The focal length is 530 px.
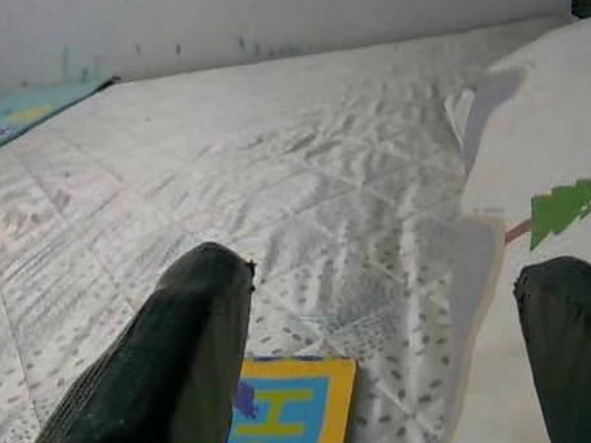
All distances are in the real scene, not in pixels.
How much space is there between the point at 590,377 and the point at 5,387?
1.519 feet

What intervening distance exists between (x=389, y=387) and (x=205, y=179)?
0.480 meters

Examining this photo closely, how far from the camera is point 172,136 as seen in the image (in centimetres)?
98.3

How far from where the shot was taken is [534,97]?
1.187 ft

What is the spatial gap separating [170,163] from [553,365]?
2.649 ft

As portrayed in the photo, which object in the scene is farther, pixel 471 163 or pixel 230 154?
pixel 230 154

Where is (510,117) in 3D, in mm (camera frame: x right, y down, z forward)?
(150, -72, 364)

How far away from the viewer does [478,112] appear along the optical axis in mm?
485

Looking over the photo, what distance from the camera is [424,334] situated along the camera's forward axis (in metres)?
0.387

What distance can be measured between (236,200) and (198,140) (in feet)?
0.961

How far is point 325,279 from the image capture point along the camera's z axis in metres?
0.474

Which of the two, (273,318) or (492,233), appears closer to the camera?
(492,233)

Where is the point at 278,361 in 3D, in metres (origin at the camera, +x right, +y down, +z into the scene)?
(-0.012, 0.101, 0.381)

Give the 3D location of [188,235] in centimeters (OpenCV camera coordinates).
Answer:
(-11.8, 1.6, 60.9)

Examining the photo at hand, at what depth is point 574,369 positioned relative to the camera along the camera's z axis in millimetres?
77

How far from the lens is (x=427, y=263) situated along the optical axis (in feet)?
1.530

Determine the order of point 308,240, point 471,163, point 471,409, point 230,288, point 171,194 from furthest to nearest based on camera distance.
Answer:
point 171,194, point 308,240, point 471,163, point 471,409, point 230,288

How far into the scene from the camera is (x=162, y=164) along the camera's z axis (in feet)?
2.789

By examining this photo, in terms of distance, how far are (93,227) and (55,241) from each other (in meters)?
0.045

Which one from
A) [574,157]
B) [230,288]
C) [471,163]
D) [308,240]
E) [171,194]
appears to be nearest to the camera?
[230,288]

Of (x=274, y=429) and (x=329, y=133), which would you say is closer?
(x=274, y=429)

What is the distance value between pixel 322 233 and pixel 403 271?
4.47 inches

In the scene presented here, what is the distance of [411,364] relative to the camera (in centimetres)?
36.2
